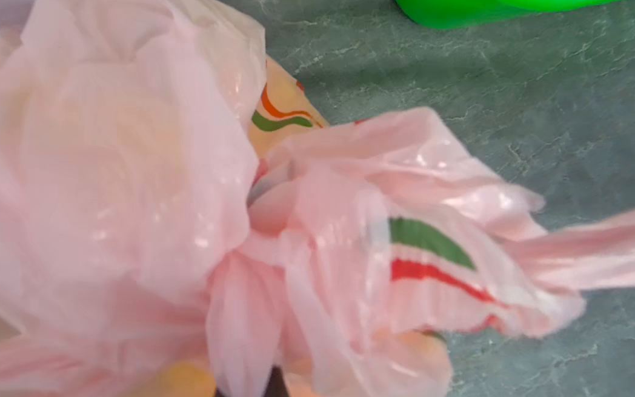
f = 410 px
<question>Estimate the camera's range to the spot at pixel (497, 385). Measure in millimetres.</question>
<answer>294 millimetres, roughly.</answer>
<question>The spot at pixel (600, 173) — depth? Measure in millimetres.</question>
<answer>I'd say 338 millimetres.</answer>
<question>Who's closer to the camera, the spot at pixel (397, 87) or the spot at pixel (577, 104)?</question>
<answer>It looks like the spot at pixel (397, 87) is nearer.</answer>
